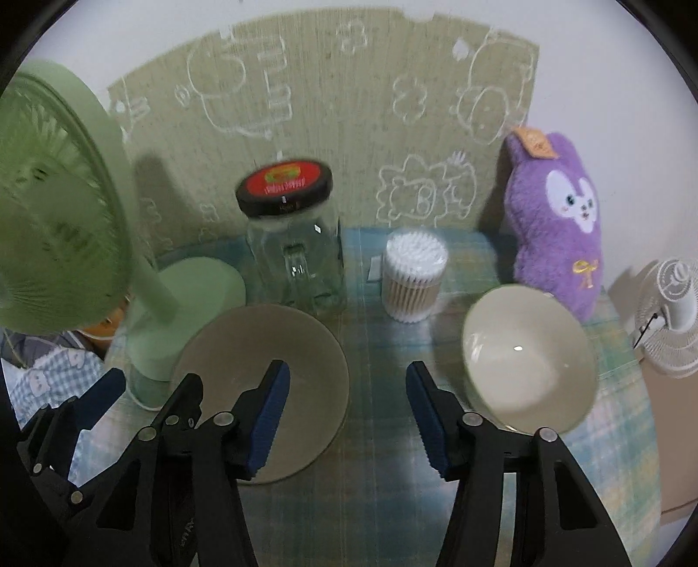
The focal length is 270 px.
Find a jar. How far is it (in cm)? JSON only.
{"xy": [294, 227], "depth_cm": 17.3}
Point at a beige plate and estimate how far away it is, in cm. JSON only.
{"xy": [231, 353], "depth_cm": 18.5}
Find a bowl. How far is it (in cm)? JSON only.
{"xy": [532, 374], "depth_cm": 18.6}
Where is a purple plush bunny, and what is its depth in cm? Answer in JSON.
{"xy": [551, 201], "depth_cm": 19.2}
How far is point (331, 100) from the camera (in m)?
0.213
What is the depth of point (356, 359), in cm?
23.8
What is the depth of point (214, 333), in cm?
18.1
